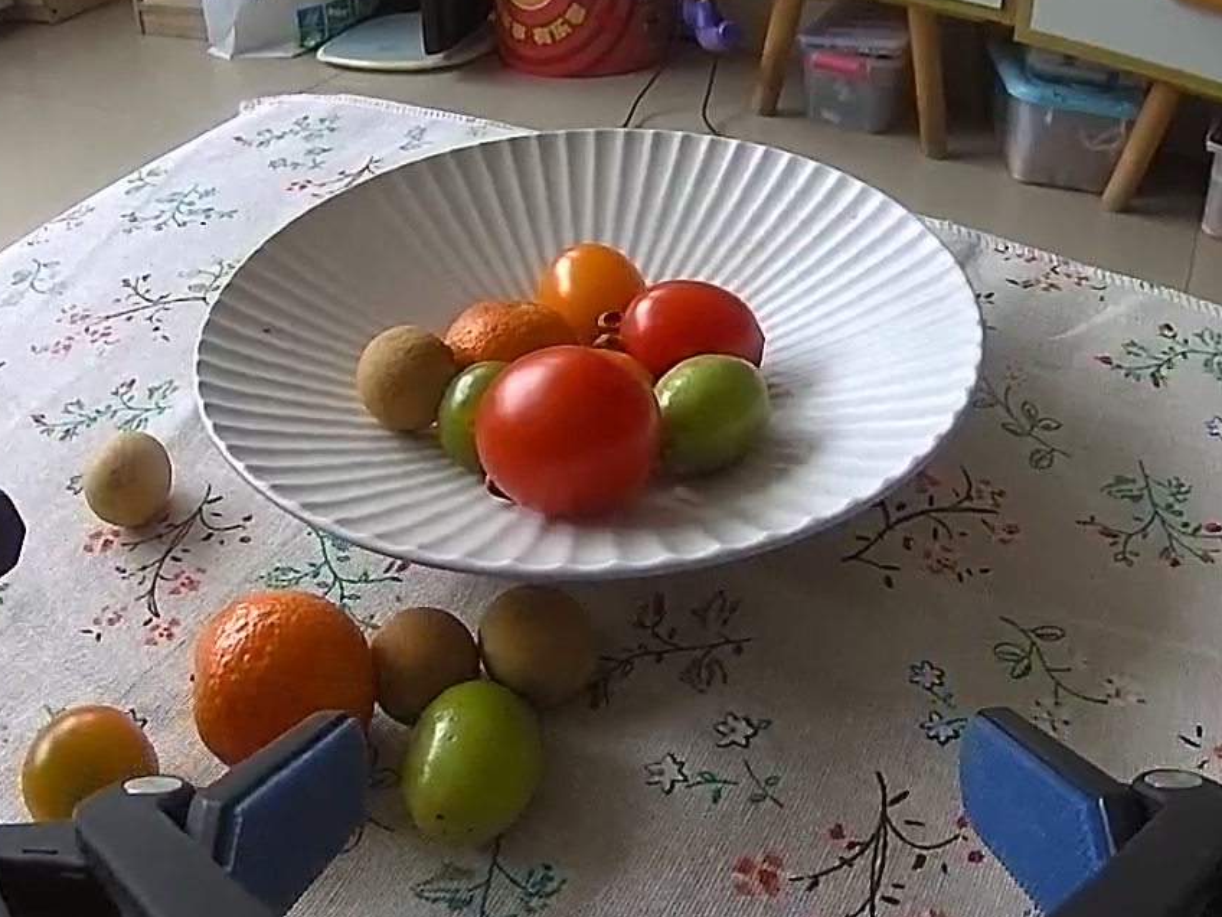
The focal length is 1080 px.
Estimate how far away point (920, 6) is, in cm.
109.6
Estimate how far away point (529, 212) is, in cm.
34.6
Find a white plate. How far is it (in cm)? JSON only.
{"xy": [868, 312], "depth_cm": 29.6}
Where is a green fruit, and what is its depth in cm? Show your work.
Pixel: (474, 754)
Edge pixels: (410, 744), (537, 786)
Span in pixels = √((537 - 410)² + (786 - 744)²) = 134 px
Physical span ≈ 2.6 cm
Distance from the camera = focal length × physical span / span in pixels = 1080 × 2.6 / 134 = 21.0 cm
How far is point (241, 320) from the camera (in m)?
0.281
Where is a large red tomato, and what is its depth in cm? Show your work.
Pixel: (571, 428)
Edge pixels: (476, 431), (659, 431)
Span in pixels = 659 - 476 = 183 px
Physical span ≈ 4.0 cm
Distance from the camera = focal length × physical span / span in pixels = 1080 × 4.0 / 183 = 23.6 cm
